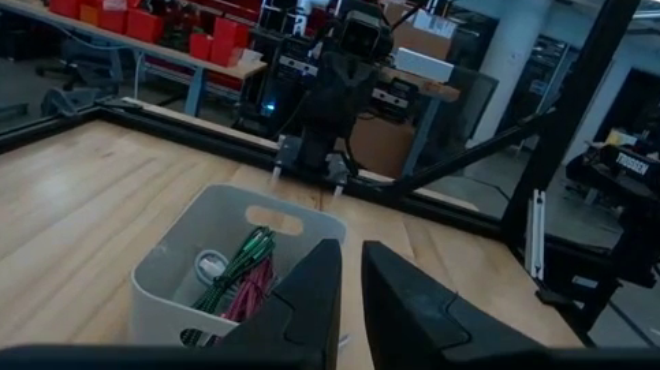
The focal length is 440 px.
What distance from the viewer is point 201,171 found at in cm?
65.3

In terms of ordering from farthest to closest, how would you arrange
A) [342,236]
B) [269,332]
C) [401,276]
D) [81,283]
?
[342,236], [81,283], [401,276], [269,332]

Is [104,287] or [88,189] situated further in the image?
[88,189]

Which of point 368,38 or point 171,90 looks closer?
point 368,38

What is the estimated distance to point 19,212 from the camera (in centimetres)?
41.2

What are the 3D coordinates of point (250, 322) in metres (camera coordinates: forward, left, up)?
(0.065, 0.012, -0.020)

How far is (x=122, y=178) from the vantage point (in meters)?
0.55

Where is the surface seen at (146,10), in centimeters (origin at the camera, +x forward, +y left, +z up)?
(210.6, 88.7, 84.5)

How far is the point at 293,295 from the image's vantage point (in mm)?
74

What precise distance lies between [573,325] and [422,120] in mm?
1898

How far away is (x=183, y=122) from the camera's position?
2.562 feet

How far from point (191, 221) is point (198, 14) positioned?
84.18 inches

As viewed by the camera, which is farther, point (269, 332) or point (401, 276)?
point (401, 276)

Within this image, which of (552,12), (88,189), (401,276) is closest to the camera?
(401,276)

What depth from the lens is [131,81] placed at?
322.0 cm

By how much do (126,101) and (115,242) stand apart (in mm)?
456

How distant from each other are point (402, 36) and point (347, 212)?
79.92 inches

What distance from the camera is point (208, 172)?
25.79 inches

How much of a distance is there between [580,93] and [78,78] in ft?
12.43

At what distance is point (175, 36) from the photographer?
2176 millimetres

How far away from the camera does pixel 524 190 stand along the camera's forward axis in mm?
758

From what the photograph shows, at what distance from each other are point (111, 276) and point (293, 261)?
0.16m

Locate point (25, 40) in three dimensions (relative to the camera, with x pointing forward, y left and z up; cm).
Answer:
(357.7, 253.7, 120.5)
